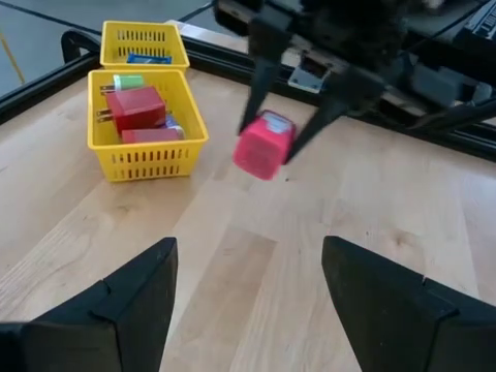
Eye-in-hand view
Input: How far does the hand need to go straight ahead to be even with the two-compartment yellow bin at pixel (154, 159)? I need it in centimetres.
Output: 21.9 centimetres
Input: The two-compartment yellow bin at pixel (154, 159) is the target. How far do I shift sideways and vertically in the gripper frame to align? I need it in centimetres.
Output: 7.2 centimetres to the left, 2.9 centimetres down
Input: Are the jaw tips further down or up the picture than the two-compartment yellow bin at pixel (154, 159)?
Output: down
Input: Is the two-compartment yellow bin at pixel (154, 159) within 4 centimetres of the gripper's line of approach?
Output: no
